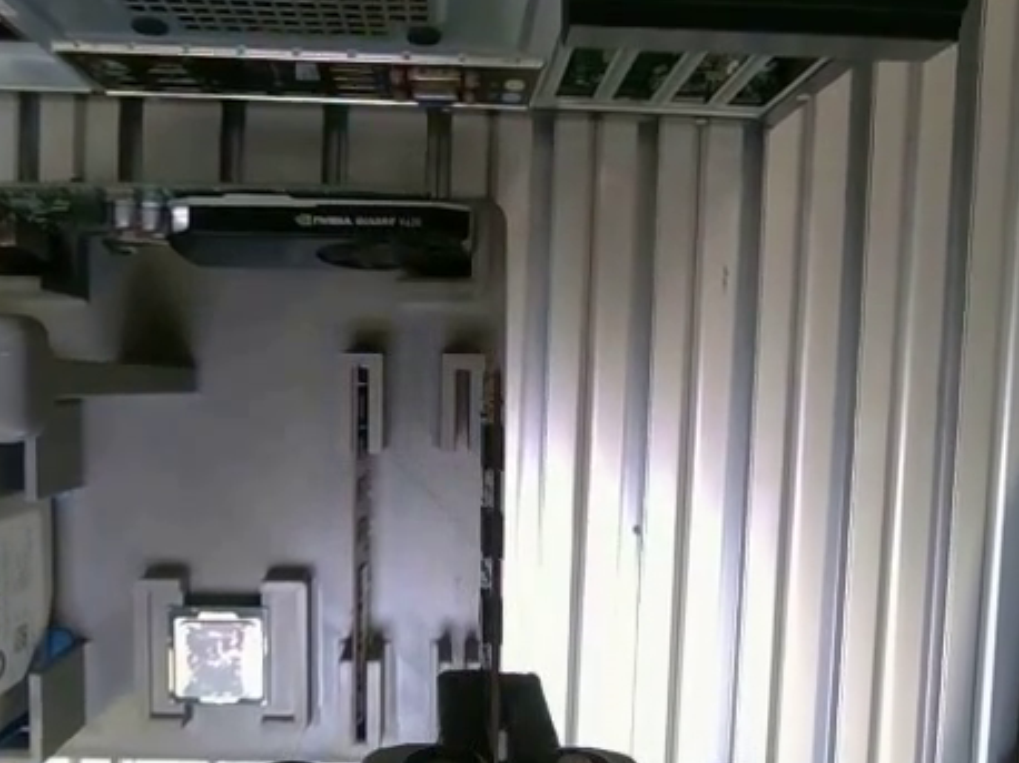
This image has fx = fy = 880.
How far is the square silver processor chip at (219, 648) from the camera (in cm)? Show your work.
Physical size ~ 3.5 cm
Opposite edges: (219, 610), (219, 704)
Apparent size = 704 - 610 = 94 px
Distance from the camera = focal length * physical size / apparent size = 880 * 3.5 / 94 = 32.8 cm
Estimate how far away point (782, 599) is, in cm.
34.2
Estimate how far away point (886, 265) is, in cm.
33.2
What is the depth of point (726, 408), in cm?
33.6
